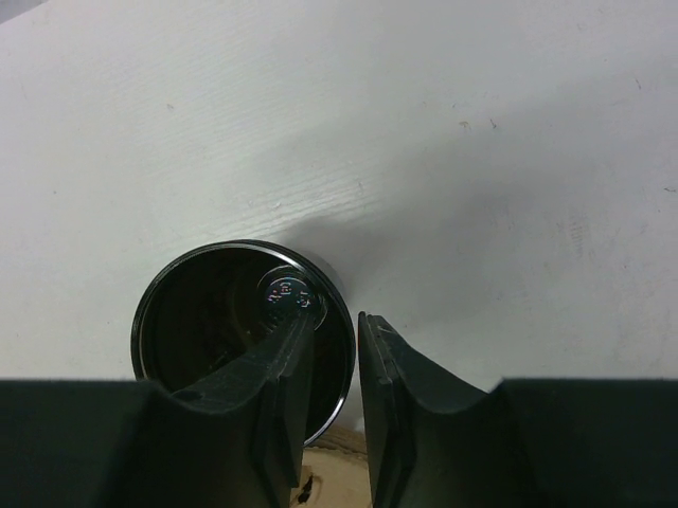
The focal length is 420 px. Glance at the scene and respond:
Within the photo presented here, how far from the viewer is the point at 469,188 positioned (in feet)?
0.817

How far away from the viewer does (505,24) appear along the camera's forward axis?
0.239 m

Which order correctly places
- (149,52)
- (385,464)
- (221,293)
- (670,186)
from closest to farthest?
(385,464)
(221,293)
(670,186)
(149,52)

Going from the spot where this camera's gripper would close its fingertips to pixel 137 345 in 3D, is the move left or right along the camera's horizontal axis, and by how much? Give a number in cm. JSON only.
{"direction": "left", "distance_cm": 7.8}

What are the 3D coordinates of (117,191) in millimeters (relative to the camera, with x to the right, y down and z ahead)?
(-146, -41, 275)

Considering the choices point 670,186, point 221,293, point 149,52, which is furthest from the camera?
point 149,52

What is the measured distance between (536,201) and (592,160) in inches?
1.53

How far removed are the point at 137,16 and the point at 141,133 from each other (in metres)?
0.074

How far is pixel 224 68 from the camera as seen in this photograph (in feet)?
0.853

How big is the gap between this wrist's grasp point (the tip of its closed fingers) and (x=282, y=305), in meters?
0.092

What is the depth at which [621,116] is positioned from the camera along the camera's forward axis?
236 millimetres

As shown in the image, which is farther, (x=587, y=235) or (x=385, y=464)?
(x=587, y=235)

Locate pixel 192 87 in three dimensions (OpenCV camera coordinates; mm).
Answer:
(-92, -105, 263)

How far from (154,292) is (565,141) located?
0.234 metres

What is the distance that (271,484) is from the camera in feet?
0.242

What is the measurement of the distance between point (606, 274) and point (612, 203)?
0.042 meters

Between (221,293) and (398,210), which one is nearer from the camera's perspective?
(221,293)

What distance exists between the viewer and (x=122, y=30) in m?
0.265

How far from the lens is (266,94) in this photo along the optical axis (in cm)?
25.8

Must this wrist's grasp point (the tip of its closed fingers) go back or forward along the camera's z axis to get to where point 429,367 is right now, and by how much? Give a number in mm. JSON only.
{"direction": "back", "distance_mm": 58}

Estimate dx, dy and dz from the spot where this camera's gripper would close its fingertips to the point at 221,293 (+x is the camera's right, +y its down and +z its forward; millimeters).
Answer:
(-57, 3, 67)

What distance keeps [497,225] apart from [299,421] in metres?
0.181

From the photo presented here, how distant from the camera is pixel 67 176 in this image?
0.913ft

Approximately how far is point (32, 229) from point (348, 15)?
25.4 centimetres

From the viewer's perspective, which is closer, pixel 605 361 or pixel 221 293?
pixel 221 293

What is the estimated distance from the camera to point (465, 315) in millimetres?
256

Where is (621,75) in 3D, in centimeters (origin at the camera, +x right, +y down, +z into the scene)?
(16.2, -10.1, 23.5)
